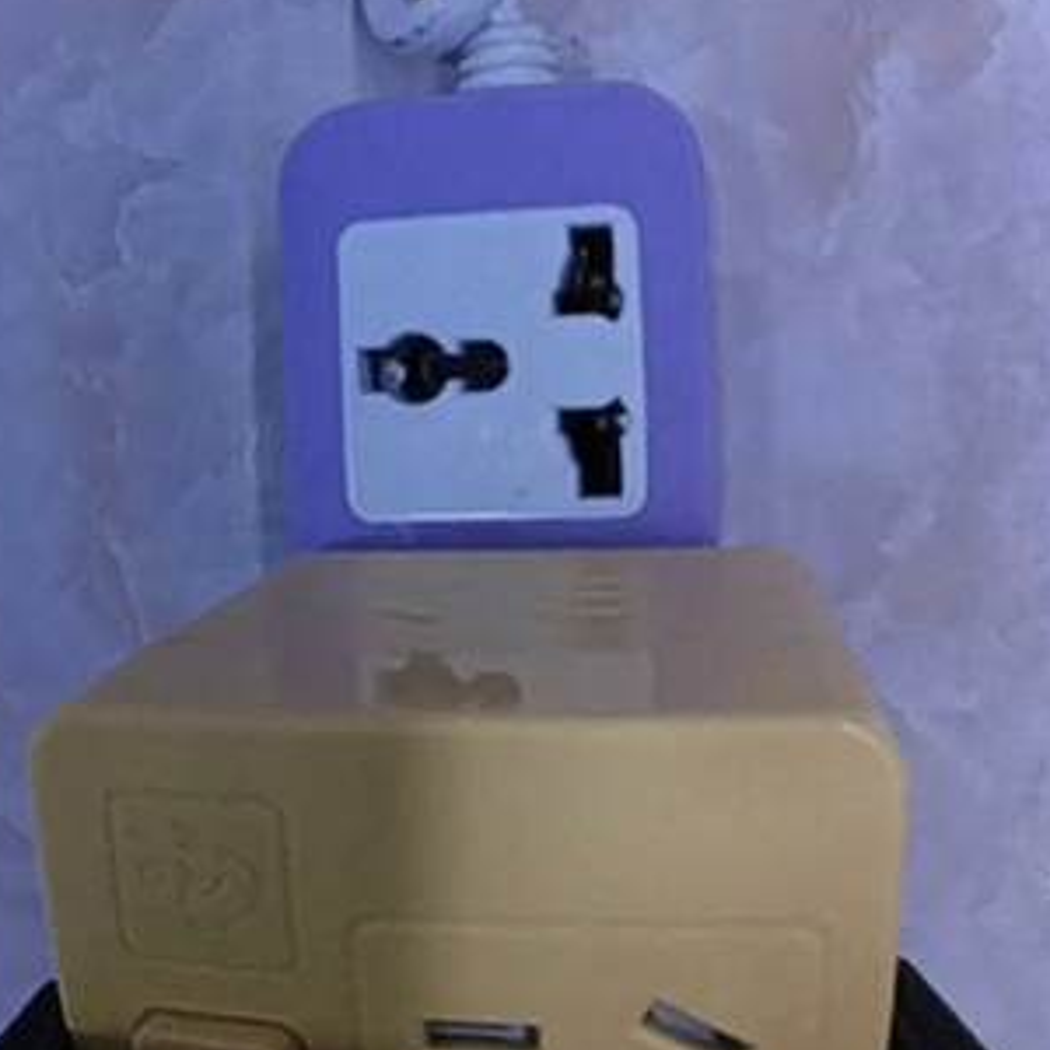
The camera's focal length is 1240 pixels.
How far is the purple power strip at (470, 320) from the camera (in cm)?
13.4
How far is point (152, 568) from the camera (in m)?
0.167
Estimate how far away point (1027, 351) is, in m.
0.141
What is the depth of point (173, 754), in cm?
7.7
